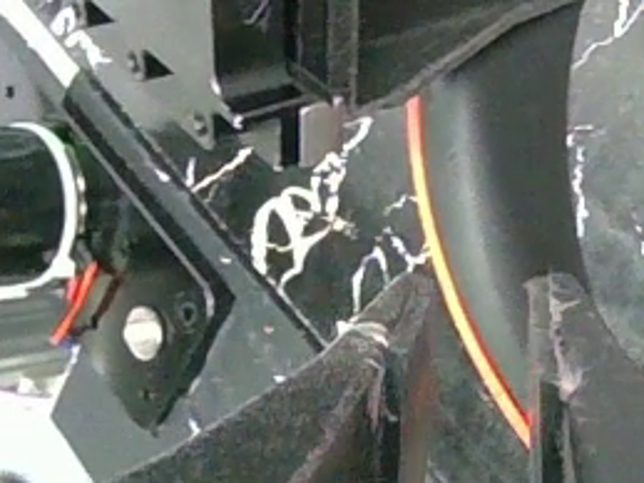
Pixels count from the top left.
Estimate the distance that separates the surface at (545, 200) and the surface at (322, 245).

17.0 cm

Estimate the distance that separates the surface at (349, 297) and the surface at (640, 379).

25.9 cm

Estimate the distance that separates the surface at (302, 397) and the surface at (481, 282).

9.9 cm

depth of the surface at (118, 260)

44.2 cm

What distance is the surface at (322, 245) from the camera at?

36.5 cm

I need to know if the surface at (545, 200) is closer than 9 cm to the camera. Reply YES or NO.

NO

